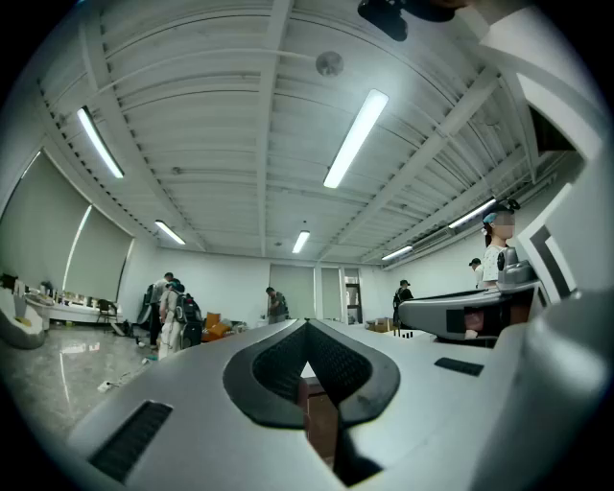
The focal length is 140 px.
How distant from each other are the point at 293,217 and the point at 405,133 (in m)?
2.296

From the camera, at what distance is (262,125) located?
1077 millimetres

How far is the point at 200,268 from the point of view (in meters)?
3.938

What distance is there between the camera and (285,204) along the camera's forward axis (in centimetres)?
252.1

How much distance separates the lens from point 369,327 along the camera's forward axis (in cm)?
425.3

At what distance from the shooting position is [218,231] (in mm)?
3295

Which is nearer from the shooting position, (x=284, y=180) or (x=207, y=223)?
(x=284, y=180)

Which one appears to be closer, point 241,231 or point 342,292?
point 241,231

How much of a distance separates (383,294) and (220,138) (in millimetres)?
6577

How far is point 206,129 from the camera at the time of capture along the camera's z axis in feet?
3.829

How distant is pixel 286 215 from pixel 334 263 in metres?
3.146

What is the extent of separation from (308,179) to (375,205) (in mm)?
1244

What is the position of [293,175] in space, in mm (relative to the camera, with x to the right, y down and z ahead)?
(-199, -987, 1937)

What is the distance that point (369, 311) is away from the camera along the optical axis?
4.912 m

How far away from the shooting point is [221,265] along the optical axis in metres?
4.188

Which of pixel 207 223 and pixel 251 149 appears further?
pixel 207 223

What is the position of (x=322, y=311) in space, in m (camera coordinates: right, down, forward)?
(0.537, 2.258, 4.663)

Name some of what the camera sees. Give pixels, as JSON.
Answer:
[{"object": "brown cabinet", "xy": [322, 422]}]
